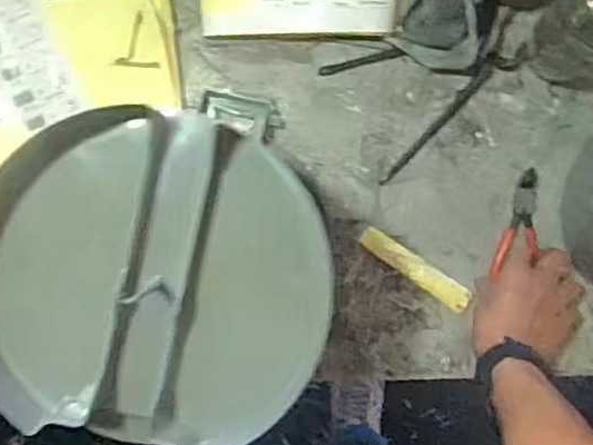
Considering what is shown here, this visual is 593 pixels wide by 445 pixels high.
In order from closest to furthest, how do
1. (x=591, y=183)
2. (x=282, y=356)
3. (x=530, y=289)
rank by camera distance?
(x=282, y=356) < (x=530, y=289) < (x=591, y=183)

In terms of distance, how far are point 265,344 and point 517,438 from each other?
0.167m

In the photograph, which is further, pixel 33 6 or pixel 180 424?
pixel 33 6

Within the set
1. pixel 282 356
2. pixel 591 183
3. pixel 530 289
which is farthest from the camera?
pixel 591 183

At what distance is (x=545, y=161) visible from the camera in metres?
0.651

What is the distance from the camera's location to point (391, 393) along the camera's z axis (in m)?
1.258

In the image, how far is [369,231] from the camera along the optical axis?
0.647 meters

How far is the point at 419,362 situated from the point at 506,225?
156mm

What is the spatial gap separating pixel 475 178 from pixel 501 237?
6.2 centimetres

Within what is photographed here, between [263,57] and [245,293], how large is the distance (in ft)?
1.007

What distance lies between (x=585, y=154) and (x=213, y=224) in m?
0.391

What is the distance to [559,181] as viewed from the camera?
0.651 m

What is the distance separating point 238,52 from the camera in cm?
65.6

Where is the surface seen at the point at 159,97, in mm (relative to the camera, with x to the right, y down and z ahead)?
(-126, -115, 650)

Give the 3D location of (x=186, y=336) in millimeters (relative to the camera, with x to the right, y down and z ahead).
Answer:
(-68, 71, 432)

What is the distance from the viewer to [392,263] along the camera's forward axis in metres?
0.648

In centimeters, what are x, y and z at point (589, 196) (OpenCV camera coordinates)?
(27.4, -2.5, 63.8)

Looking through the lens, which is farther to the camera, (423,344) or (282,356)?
(423,344)

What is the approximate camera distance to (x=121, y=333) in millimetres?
430

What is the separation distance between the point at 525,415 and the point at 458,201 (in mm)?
270

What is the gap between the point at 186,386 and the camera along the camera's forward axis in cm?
42.7

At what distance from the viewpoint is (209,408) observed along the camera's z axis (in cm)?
42.0

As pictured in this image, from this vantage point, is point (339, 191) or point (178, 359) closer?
point (178, 359)
